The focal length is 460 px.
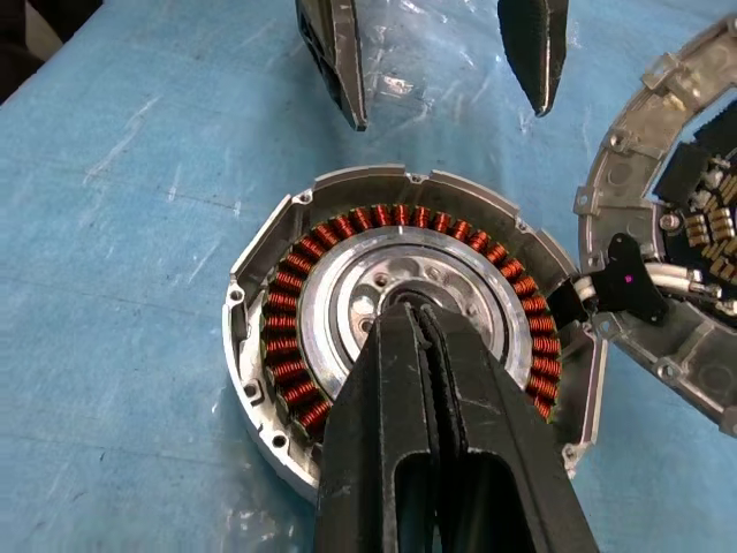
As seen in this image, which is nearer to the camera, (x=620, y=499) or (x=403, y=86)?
(x=620, y=499)

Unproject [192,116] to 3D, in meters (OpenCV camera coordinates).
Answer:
(-0.065, -0.061, 0.172)

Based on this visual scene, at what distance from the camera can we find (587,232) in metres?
0.114

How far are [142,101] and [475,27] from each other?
174mm

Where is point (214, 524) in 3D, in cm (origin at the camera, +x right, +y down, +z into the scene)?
(-3.5, 5.9, 10.7)

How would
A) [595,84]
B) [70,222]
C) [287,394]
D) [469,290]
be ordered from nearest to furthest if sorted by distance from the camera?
[287,394] < [469,290] < [70,222] < [595,84]

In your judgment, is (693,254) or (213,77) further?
(213,77)

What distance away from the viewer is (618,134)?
0.361ft

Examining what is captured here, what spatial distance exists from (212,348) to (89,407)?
0.108ft

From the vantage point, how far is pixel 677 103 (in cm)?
10.3

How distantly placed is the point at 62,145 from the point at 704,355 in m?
0.194

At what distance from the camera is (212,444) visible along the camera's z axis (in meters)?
0.116

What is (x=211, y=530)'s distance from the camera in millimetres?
106

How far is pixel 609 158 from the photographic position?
113 mm

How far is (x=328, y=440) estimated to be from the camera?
0.062m

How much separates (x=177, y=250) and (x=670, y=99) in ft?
0.454

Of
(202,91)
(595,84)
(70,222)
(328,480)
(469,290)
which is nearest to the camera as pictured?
(328,480)

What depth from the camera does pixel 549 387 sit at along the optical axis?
4.23 inches

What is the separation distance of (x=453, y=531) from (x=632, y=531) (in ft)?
0.319

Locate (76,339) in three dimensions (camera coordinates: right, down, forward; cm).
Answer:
(-7.8, 1.7, 12.2)

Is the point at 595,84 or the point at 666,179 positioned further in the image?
the point at 595,84

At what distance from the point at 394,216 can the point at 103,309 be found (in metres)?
0.087

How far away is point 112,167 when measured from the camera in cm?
15.3
